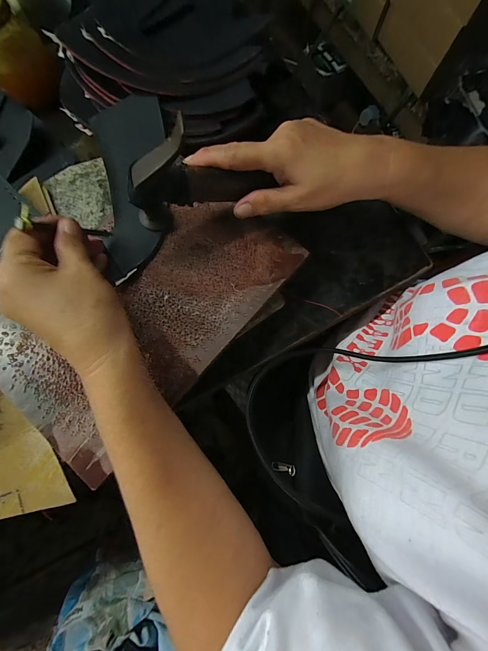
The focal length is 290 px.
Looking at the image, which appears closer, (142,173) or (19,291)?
(19,291)

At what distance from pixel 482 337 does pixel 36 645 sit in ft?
2.468

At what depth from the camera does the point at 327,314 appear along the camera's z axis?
0.993ft

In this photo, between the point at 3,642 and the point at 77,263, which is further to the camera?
the point at 3,642

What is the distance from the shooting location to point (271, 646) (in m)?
0.149

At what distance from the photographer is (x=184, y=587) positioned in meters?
0.169

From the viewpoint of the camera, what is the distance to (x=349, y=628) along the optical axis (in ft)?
0.471

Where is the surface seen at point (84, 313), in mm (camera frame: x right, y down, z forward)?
(-104, -8, 187)

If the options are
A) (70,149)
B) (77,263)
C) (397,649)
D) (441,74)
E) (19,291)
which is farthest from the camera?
(441,74)

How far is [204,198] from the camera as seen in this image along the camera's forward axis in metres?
0.252

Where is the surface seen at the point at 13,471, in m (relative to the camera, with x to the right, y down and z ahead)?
(-0.205, 0.130, 0.256)

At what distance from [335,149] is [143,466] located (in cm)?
26.6

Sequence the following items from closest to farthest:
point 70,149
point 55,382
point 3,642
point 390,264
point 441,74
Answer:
1. point 55,382
2. point 390,264
3. point 70,149
4. point 3,642
5. point 441,74

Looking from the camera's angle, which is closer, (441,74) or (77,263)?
(77,263)

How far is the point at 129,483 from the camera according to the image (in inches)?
7.20

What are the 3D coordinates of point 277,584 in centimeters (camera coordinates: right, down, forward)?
(2.2, 17.2, 19.1)

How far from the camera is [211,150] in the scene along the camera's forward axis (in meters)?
0.231

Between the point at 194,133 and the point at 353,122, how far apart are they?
0.967 m

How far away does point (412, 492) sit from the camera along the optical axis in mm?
164

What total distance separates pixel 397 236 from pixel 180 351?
265 mm

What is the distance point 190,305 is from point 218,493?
0.514ft

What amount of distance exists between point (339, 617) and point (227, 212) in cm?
30.8

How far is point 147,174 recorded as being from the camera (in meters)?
0.210
